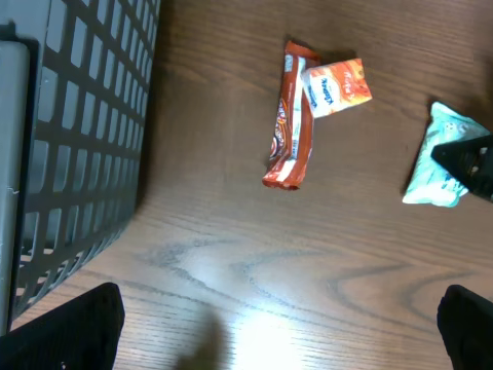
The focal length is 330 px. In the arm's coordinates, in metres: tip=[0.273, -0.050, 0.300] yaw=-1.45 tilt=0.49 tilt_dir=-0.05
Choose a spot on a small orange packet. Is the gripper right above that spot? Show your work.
Small orange packet: at (293, 130)
Where the gripper would land: (254, 219)
Error right in the picture ≈ 0.042 m
Error up in the picture ≈ 0.103 m
Picture right, in the arm's axes = (cos(yaw), sin(yaw)) = (cos(-1.45), sin(-1.45)) = (0.121, -0.993)
Picture up, in the arm's axes = (-sin(yaw), cos(yaw)) = (0.993, 0.121)
Move = error right · picture right + error up · picture up = 0.042 · (0.121, -0.993) + 0.103 · (0.993, 0.121) = (0.107, -0.029) m
Target = tip + move = (0.273, -0.050) + (0.107, -0.029) = (0.380, -0.079) m
Length of the move = √(0.107² + (-0.029)²) = 0.111 m
Lined up (within 0.02 m)? 0.111 ≥ 0.02, so no
